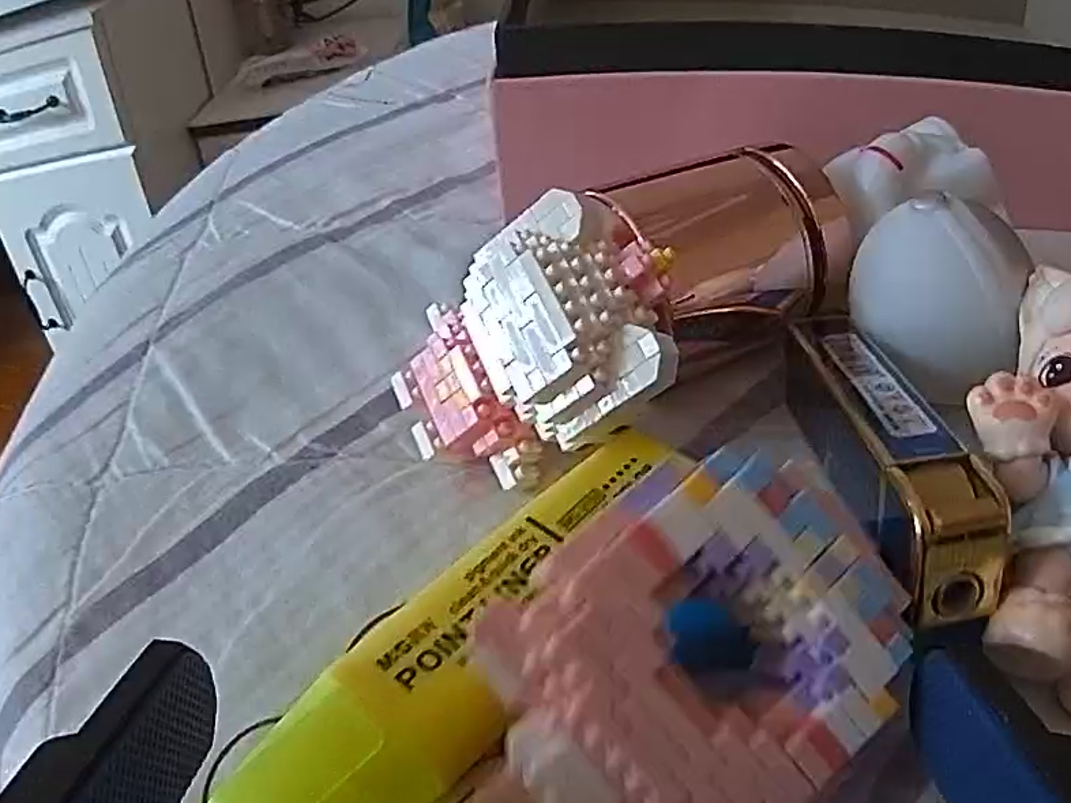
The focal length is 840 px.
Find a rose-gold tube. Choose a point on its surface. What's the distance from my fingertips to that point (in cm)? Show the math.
Where the fingertips would meet: at (554, 623), depth ≈ 13.1 cm
Rose-gold tube: at (761, 236), depth ≈ 16.5 cm
Ahead = object depth − fingertip depth = 16.5 − 13.1 = 3.4 cm
Right of the fingertips ≈ 4.2 cm
Down from the fingertips ≈ -6.9 cm
Straight-line distance = √(ahead² + right² + down²) = √(3.4² + 4.2² + (-6.9)²) = 8.8 cm
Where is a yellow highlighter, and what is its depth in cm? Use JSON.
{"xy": [397, 716], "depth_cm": 11.1}
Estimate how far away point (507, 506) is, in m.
0.154
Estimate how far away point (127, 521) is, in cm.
15.5
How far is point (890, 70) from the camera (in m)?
0.199
